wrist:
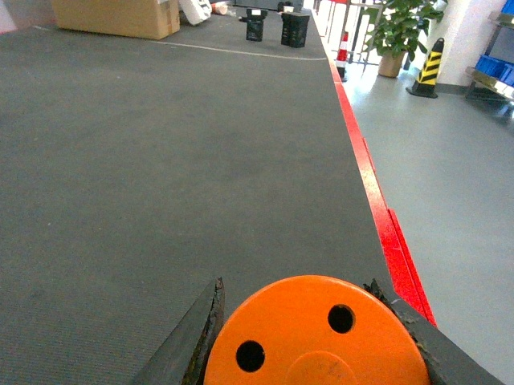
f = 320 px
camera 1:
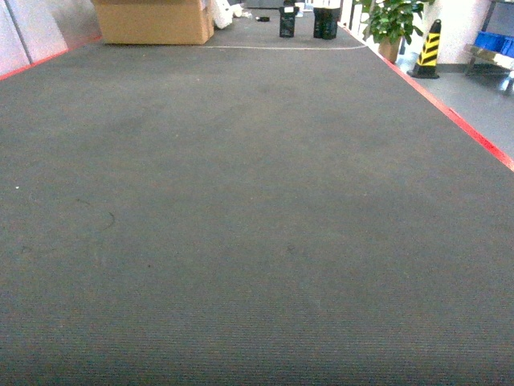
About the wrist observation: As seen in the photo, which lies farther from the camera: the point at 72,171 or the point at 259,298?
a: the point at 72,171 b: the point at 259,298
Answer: a
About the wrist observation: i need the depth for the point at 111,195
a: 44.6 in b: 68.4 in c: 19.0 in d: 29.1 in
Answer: c
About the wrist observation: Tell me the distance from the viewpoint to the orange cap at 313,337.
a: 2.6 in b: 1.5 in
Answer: a
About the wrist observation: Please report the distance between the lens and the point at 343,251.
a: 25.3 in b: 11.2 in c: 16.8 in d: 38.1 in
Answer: c
